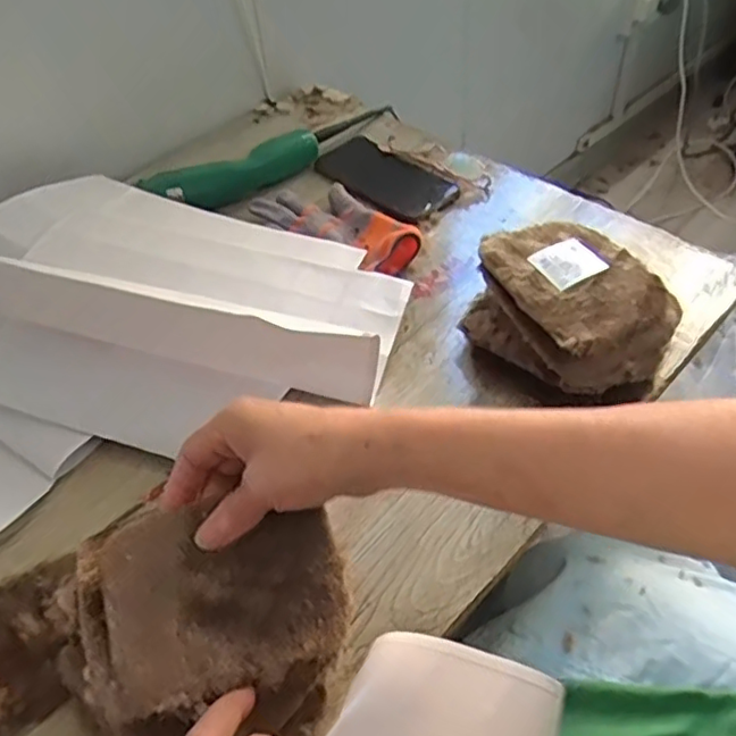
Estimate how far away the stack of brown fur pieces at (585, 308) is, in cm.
52.1
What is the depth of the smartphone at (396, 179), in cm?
74.3
